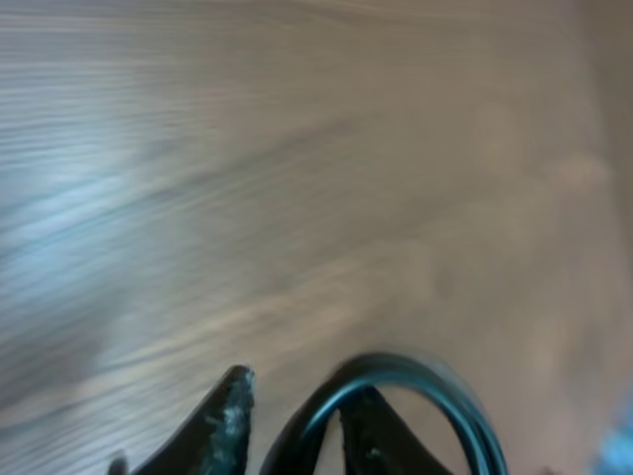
Relative to the camera, pixel (248,333) sits at a depth of 30.5 cm.
The estimated depth of pixel (372,217) from the camera is 39.1 cm.
Pixel (348,53) lies at a distance from pixel (100,430) of about 34.9 cm.
Of pixel (331,158) and pixel (50,440), the lower depth value goes to pixel (50,440).
Of pixel (348,53) and pixel (458,247), the one with the larger depth is pixel (458,247).
